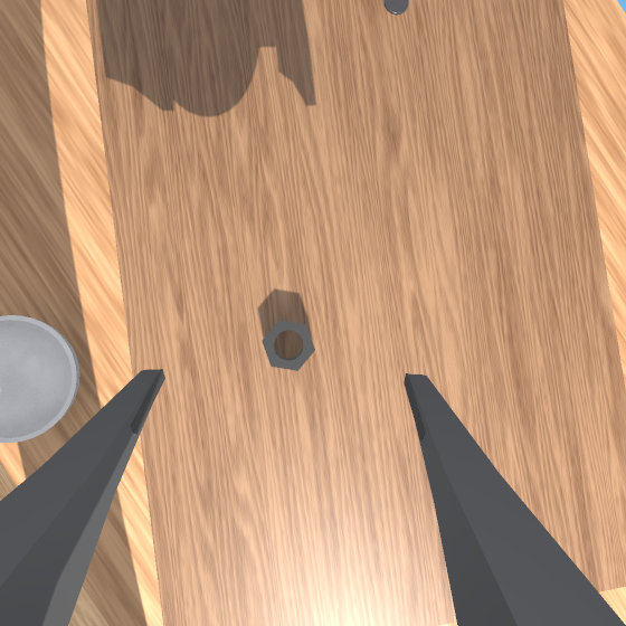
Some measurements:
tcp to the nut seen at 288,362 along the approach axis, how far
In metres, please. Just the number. 0.083
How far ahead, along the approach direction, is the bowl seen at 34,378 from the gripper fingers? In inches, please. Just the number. 3.1
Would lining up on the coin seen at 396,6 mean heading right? Yes.
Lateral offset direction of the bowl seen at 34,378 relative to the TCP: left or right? left
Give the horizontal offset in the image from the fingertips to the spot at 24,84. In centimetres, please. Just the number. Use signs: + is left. 19.9
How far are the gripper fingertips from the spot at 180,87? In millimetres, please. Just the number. 243
